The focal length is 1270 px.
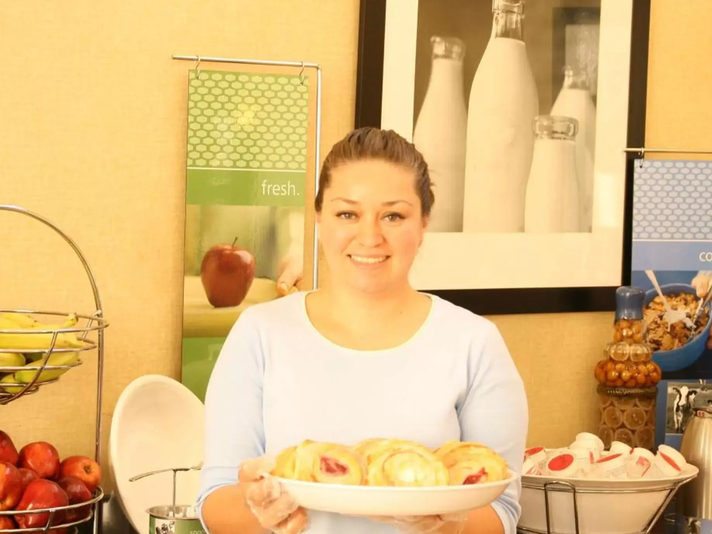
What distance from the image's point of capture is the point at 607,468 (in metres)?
2.14

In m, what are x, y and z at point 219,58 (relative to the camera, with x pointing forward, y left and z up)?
(2.10, 0.23, 0.35)

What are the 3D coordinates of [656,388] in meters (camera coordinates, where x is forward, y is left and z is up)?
(2.51, -0.59, -0.24)

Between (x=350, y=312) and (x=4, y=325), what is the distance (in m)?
0.57

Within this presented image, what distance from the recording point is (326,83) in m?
2.23

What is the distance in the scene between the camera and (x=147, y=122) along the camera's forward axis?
2.06 m

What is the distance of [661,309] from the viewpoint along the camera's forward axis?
2617mm

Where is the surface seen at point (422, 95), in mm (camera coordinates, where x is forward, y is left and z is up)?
(2324, -121, 315)

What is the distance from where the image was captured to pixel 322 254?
2.23m

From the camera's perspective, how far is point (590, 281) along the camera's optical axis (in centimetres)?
255

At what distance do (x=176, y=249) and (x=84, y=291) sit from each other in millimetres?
173

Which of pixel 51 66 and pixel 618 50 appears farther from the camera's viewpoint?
pixel 618 50

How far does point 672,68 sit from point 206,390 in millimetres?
1325

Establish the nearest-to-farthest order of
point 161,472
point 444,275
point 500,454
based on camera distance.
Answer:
point 500,454
point 161,472
point 444,275

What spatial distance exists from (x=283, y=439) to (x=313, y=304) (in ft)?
0.60

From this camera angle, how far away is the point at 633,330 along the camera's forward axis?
2.50 metres

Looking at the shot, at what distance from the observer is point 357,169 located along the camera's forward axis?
1.54 m

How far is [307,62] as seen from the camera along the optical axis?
2192 millimetres

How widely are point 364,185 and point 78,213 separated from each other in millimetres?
651

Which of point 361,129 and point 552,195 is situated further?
point 552,195

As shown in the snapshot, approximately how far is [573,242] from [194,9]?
91 cm

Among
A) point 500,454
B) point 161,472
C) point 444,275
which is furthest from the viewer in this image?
point 444,275

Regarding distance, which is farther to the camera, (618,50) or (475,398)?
(618,50)
